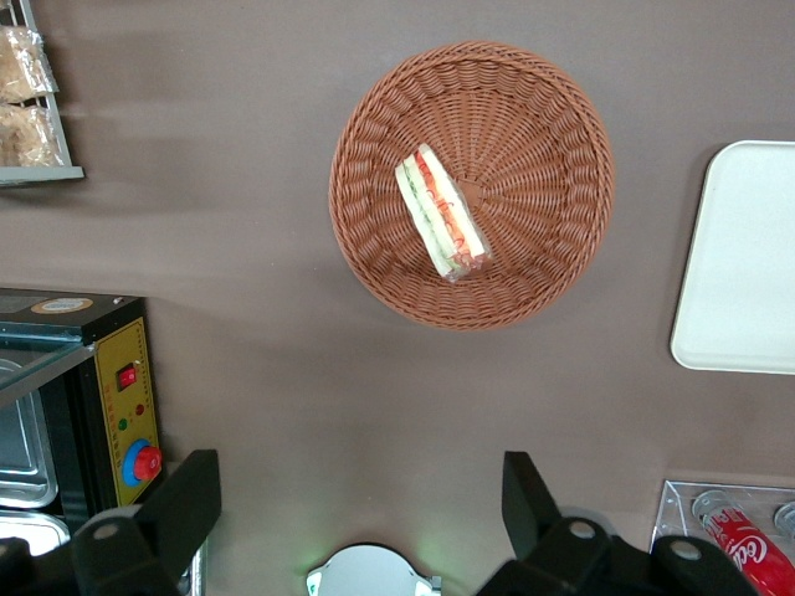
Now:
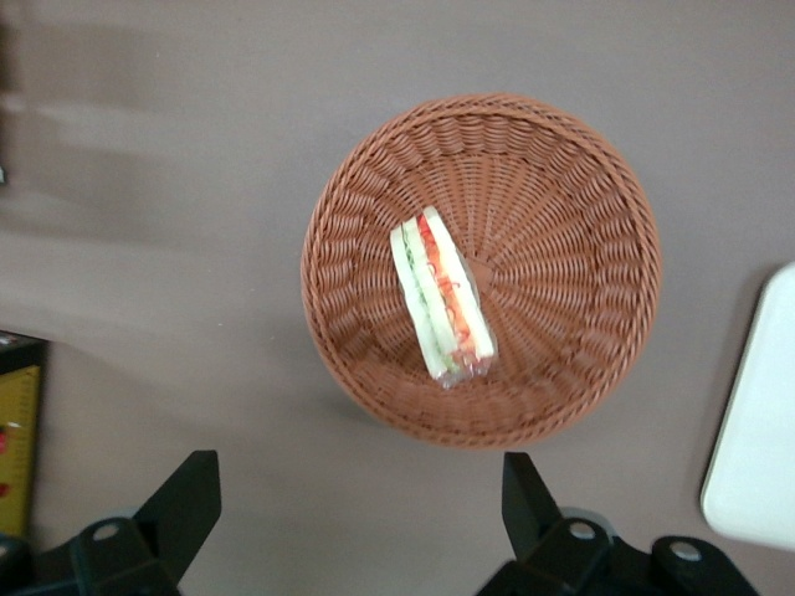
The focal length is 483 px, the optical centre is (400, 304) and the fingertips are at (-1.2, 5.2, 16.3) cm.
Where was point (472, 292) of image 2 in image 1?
[464, 207]
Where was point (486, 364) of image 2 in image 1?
[479, 260]
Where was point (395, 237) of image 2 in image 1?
[399, 173]
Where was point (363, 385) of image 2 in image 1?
[392, 293]
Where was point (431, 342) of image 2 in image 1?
[437, 250]
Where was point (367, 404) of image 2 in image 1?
[397, 307]
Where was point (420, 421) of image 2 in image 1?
[440, 314]
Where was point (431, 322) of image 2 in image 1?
[435, 235]
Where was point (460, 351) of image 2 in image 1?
[458, 254]
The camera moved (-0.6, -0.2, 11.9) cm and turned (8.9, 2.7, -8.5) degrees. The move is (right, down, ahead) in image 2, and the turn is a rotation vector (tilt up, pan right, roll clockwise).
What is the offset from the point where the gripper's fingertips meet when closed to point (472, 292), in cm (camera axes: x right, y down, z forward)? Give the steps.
Same point in image 1: (464, 207)
Lens distortion: small
Without the rotation = (464, 207) rotated by (-8.9, -2.7, 8.5) degrees = (448, 292)
Shift in x = 448 - 472 = -24 px
Pixels from centre = 448 - 400 = 48 px
Depth = (focal length * move right - pixels from centre * move ahead) / shift = (483 * (-0.6) - 48 * 11.9) / (-24) = (-289.8 - 571.2) / (-24) = -861 / (-24) = 35.9 cm
Right of the camera = (x - centre x) * depth / focal length = (472 - 400) * 35.9 / 483 = 5.4 cm
Down from the camera = (y - centre y) * depth / focal length = (292 - 304) * 35.9 / 483 = -0.9 cm
Offset = (right, down, depth) - fingertips = (5.4, -0.9, 35.9) - (-1.2, 5.2, 16.3) = (6.6, -6.1, 19.6) cm
Between the fingers? no
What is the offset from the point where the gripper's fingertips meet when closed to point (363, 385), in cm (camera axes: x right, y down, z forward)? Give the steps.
Same point in image 1: (392, 293)
Lens distortion: small
Without the rotation = (392, 293) rotated by (-8.9, -2.7, 8.5) degrees = (365, 365)
Shift in y = 365 - 385 = -20 px
Pixels from centre = 365 - 304 = 61 px
Depth = (focal length * move down - pixels from centre * move ahead) / shift = (483 * (-0.2) - 61 * 11.9) / (-20) = (-96.6 - 725.9) / (-20) = -822.5 / (-20) = 41.1 cm
Right of the camera = (x - centre x) * depth / focal length = (363 - 400) * 41.1 / 483 = -3.1 cm
Down from the camera = (y - centre y) * depth / focal length = (385 - 304) * 41.1 / 483 = 6.9 cm
Offset = (right, down, depth) - fingertips = (-3.1, 6.9, 41.1) - (-1.2, 5.2, 16.3) = (-1.9, 1.7, 24.8) cm
Between the fingers? no
